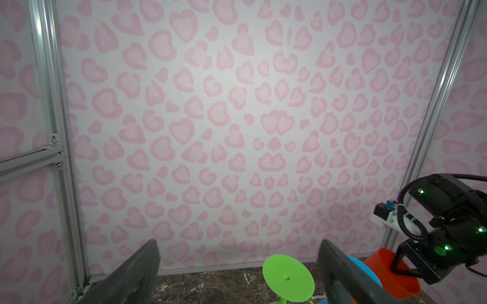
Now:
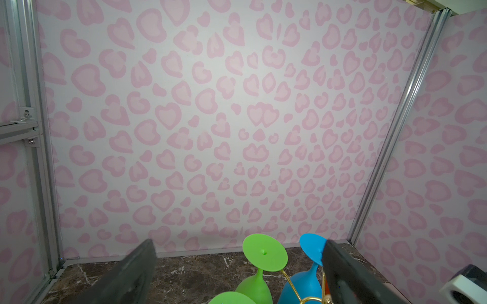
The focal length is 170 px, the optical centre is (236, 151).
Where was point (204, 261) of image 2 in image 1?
[223, 278]
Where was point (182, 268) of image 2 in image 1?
[201, 285]
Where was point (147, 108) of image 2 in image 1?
[162, 125]
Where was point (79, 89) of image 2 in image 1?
[98, 112]
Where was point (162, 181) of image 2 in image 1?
[179, 196]
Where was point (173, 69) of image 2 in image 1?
[185, 85]
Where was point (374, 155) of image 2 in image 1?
[405, 157]
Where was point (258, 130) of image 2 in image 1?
[273, 139]
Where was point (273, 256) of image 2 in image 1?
[298, 283]
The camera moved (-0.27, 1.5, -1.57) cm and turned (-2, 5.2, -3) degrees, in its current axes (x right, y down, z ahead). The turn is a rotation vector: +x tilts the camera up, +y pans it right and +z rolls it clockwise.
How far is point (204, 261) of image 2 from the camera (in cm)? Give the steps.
Same point in image 1: (223, 278)
Lens distortion: small, but non-square pixels can throw off triangulation
Depth ≈ 59.9 cm
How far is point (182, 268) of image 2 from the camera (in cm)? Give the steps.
Same point in image 1: (201, 285)
Lens distortion: small, but non-square pixels can throw off triangulation
Depth ≈ 56.1 cm
